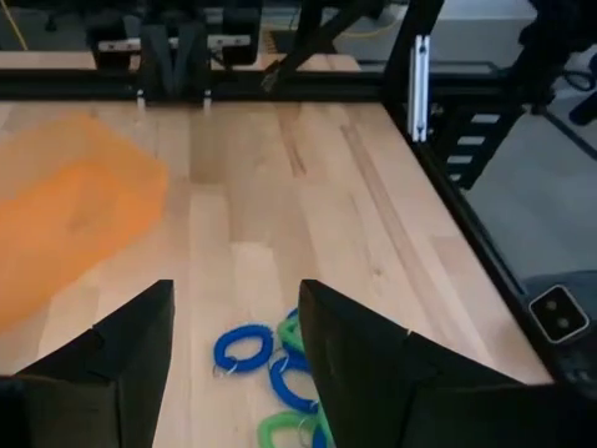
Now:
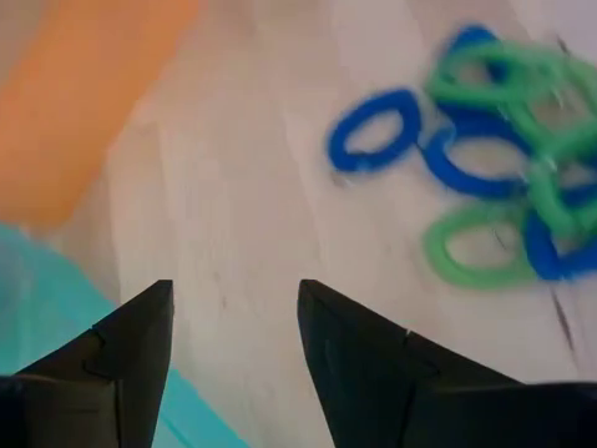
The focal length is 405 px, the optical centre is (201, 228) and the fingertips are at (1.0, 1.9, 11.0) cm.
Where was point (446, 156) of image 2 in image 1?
[281, 377]
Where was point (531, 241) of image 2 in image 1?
[315, 445]
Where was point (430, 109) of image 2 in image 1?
[278, 342]
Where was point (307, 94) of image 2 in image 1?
[210, 308]
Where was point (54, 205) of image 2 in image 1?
out of view
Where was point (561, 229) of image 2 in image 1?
[331, 442]
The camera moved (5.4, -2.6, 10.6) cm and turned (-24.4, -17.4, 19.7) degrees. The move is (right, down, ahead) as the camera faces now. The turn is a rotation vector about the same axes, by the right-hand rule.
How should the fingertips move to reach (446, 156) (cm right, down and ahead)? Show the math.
Match in image 1: (281, 377)
Lens distortion: small, but the parallax is too slight for a reliable depth
Depth by eye ≈ 21.5 cm
Right of the camera = (x - centre x) × depth / focal length = (446 - 201) × 21.5 / 405 = 13.0 cm
Down from the camera = (y - centre y) × depth / focal length = (156 - 228) × 21.5 / 405 = -3.8 cm
From the fingertips = (right, down, depth) - fingertips = (13.0, -3.8, 21.5) - (1.0, 1.9, 11.0) = (12.0, -5.7, 10.5) cm
Between the fingers? no
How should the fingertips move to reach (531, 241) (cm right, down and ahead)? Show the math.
Match in image 1: (315, 445)
Lens distortion: small
Without the rotation = (315, 445) rotated by (24.4, 17.4, -19.7) degrees = (486, 201)
Shift in x = 486 - 531 = -45 px
Pixels from centre = 486 - 201 = 285 px
Depth = (focal length × move right - pixels from centre × move ahead) / shift = (405 × 5.4 - 285 × 10.6) / (-45) = (2187 - 3021) / (-45) = -834 / (-45) = 18.5 cm
Right of the camera ≈ 15.3 cm
Down from the camera ≈ 0.6 cm
From the fingertips = (right, down, depth) - fingertips = (15.3, 0.6, 18.5) - (1.0, 1.9, 11.0) = (14.3, -1.3, 7.5) cm
Between the fingers? no
